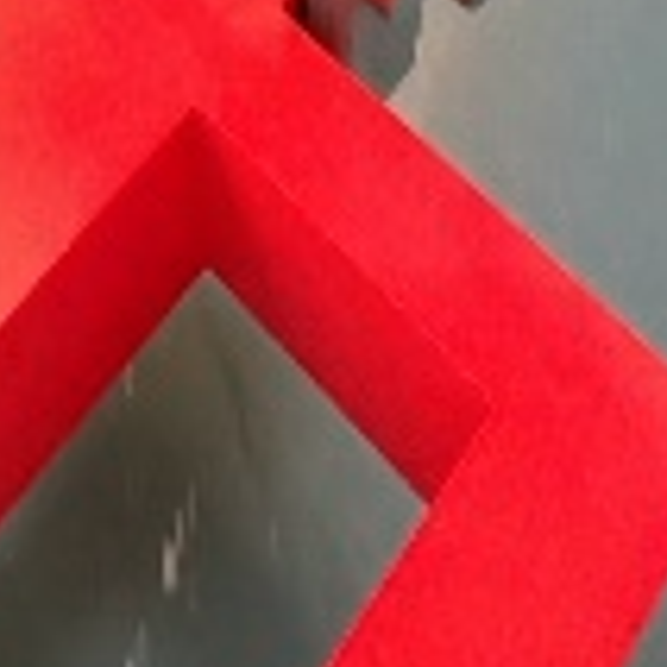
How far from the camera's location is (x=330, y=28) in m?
0.136

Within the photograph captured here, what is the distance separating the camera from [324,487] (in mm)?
199

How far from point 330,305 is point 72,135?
0.038 metres

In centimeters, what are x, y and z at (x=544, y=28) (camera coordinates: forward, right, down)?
(24.6, 5.1, -5.7)

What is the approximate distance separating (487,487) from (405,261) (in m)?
0.023

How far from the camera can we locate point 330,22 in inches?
5.34

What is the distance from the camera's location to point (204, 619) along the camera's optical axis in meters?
0.187

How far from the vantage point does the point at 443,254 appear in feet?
0.400

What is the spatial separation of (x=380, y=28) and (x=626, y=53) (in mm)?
125

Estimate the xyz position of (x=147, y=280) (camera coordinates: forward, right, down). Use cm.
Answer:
(13.8, -2.6, -0.6)

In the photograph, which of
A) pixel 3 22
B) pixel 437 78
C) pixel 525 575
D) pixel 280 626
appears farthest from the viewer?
pixel 437 78

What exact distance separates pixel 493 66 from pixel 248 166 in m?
0.128

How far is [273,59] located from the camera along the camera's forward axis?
0.131 metres

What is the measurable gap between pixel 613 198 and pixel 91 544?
129 mm

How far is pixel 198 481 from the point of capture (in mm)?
196

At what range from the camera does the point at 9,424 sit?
5.00 inches

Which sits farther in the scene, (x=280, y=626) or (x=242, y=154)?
(x=280, y=626)

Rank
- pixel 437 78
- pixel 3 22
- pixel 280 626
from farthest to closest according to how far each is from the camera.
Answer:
pixel 437 78
pixel 280 626
pixel 3 22

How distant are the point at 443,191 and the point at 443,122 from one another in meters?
0.111

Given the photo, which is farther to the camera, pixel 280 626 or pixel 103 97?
pixel 280 626

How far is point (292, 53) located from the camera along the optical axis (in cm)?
13.1

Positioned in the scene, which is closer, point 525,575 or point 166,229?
point 525,575

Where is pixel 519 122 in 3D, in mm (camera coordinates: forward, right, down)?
(235, 43, -37)
